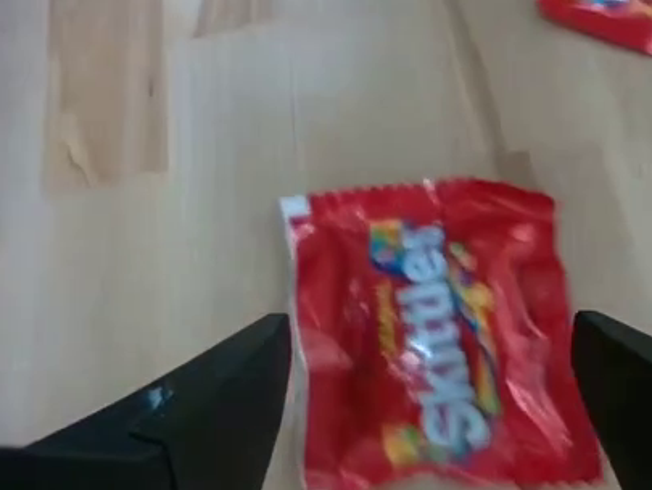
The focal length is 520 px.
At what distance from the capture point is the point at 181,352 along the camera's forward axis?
15.4cm

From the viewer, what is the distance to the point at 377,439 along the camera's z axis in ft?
0.434

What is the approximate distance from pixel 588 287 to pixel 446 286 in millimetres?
38

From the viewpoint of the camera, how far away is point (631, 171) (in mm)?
140

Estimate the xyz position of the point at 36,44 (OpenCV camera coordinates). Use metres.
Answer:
(-0.103, -0.072, 0.203)

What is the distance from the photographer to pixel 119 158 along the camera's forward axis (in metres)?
0.179

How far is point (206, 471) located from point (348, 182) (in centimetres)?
10.3

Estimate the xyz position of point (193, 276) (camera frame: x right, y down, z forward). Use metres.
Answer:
(-0.038, 0.009, 0.161)

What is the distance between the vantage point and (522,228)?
0.139 m

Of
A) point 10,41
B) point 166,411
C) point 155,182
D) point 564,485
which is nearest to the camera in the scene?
point 166,411

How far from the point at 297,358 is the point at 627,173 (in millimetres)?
107

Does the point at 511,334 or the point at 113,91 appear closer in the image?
the point at 511,334

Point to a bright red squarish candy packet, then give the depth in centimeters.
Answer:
(430, 344), 13.7 centimeters

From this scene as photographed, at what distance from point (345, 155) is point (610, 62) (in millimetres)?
87

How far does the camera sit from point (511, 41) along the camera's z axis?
161 mm

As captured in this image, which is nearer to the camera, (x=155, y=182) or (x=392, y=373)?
(x=392, y=373)

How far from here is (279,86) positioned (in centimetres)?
17.4

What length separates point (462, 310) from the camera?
13.7 centimetres
